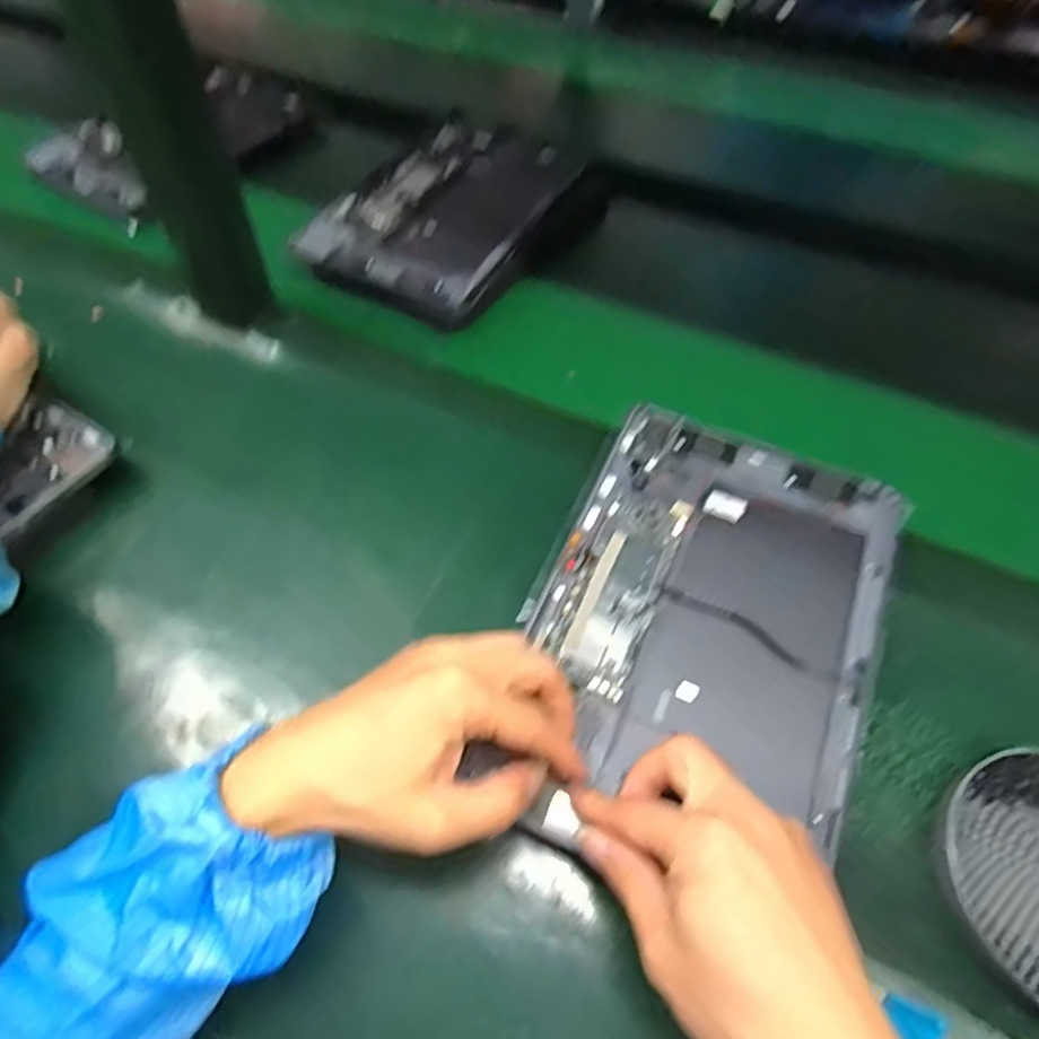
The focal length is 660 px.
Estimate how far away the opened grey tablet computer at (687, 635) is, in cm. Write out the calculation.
Edge pixels: (720, 431), (609, 792)
True span ≈ 19.9 cm
Span in pixels = sqrt((720 - 609)^2 + (792 - 431)^2) = 378 px
Distance = focal length * true span / span in pixels = 660 * 19.9 / 378 = 34.7 cm
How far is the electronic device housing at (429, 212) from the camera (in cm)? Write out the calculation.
Edge pixels: (290, 244), (606, 192)
True span ≈ 28.6 cm
Span in pixels = sqrt((606 - 290)^2 + (244 - 192)^2) = 320 px
Distance = focal length * true span / span in pixels = 660 * 28.6 / 320 = 59.0 cm
